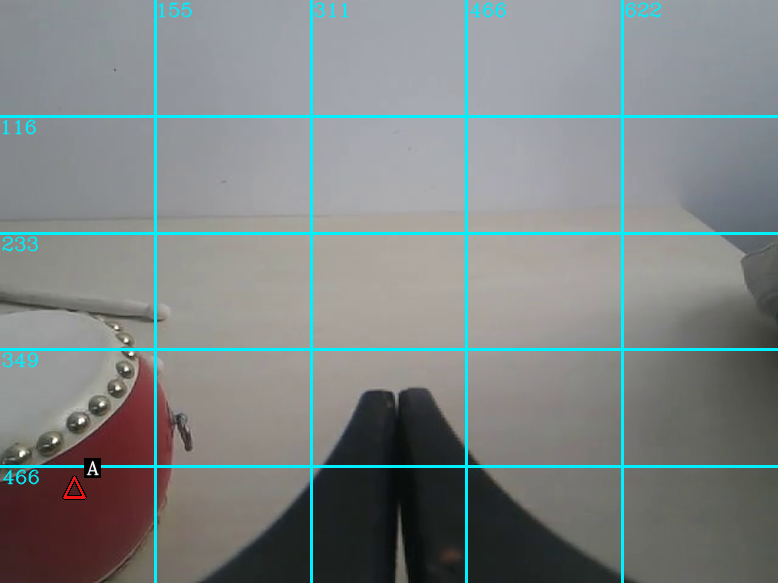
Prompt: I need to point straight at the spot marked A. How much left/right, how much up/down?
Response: In the plane normal to the approach direction, the tool must move to align with the spot marked A by 5.3 inches to the left and 4.2 inches down.

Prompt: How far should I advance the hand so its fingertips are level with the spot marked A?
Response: The along-axis distance from the fingertips to the spot marked A works out to 4.4 inches.

